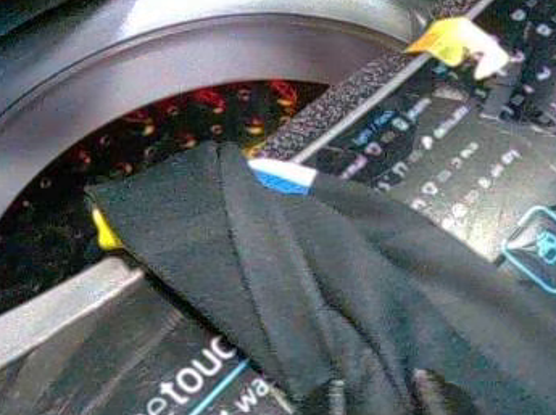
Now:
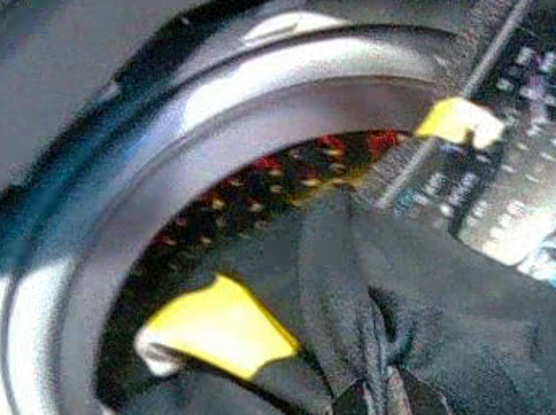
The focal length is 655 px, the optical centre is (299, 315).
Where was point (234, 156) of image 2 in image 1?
[177, 80]
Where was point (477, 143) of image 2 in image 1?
[477, 74]
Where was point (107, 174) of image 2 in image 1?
[26, 61]
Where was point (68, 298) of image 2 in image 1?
out of view
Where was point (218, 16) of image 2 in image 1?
out of view
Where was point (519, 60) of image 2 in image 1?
out of view
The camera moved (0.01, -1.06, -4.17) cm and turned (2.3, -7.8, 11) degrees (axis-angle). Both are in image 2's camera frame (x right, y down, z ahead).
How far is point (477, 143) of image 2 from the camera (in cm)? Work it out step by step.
Match in image 1: (477, 74)
Lens distortion: small
Without the rotation = (477, 74) rotated by (-2.3, 7.8, -11) degrees = (524, 55)
Disparity in y = 55 - 143 = -88 px
Pixels from centre = 55 - 315 = -260 px
Depth = (focal length * move down - pixels from centre * move ahead) / disparity = (655 * (-1.06) - (-260) * (-4.17)) / (-88) = (-694.3 - 1084.2) / (-88) = -1778.5 / (-88) = 20.2 cm
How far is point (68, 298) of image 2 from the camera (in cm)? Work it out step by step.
Match in image 1: out of view, so can't triangulate
Depth by eye ~ 45.8 cm
